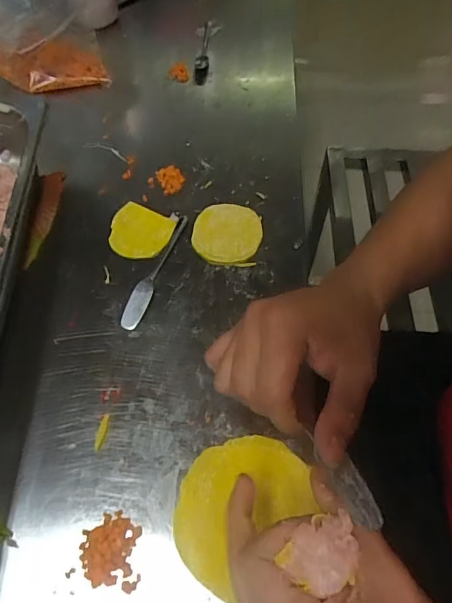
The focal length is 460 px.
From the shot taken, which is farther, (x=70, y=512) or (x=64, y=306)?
(x=64, y=306)

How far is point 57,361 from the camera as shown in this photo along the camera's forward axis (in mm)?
402

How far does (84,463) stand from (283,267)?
0.25m

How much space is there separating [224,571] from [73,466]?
5.29 inches

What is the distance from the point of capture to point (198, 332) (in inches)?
16.51

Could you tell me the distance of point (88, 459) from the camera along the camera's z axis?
14.15 inches

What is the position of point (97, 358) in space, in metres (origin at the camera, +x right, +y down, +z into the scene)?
(-0.113, 0.050, 0.404)

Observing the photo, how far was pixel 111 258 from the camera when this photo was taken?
46.0cm

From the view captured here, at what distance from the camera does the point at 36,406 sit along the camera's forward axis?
382mm

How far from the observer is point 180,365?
15.85 inches

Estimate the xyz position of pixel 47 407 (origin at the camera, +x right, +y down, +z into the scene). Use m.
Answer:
(-0.147, 0.086, 0.382)

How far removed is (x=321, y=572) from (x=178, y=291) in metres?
0.27

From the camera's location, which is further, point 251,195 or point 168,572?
point 251,195

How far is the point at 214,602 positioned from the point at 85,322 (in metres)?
0.24

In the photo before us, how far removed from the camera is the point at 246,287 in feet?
1.46

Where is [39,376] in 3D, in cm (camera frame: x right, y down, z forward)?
(-15.8, 6.4, 39.4)

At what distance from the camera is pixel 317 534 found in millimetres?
230

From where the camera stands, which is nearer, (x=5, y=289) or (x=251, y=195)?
(x=5, y=289)

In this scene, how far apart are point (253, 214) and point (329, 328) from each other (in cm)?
25.1

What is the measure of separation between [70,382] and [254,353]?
7.75 inches

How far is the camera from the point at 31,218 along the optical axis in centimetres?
47.8

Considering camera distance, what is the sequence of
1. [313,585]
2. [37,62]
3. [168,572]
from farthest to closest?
[37,62] > [168,572] > [313,585]

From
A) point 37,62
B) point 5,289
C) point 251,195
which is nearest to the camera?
point 5,289
